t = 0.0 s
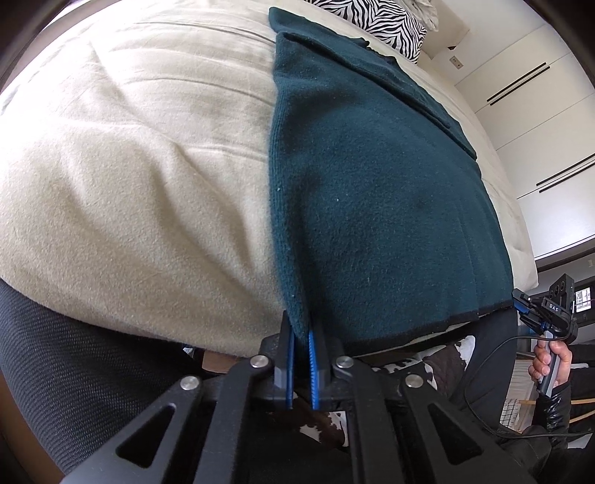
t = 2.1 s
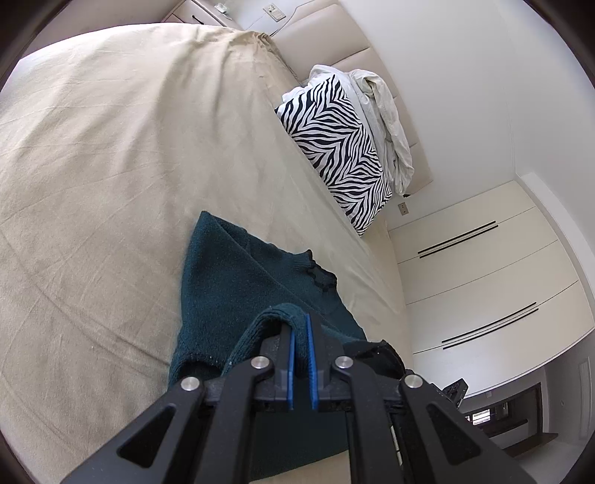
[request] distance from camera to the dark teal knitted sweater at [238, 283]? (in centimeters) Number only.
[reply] 24.1
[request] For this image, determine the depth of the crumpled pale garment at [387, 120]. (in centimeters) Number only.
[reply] 77.4
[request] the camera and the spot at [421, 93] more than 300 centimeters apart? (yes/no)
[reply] No
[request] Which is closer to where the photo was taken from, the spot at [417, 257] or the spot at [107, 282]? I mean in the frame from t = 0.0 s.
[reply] spot at [107, 282]
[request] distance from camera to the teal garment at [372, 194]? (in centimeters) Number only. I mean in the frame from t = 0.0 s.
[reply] 15.5
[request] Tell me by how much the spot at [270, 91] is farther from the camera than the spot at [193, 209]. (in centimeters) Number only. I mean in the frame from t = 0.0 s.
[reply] 4.8
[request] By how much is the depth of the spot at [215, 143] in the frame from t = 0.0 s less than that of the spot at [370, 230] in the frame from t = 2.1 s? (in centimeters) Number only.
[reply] 98.8
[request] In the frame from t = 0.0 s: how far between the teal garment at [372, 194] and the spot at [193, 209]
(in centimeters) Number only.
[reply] 12.0
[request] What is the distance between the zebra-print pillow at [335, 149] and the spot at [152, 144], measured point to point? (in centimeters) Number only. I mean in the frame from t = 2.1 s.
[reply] 63.0
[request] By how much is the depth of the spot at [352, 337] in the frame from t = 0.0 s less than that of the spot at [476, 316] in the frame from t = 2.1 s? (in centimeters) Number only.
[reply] 134.4
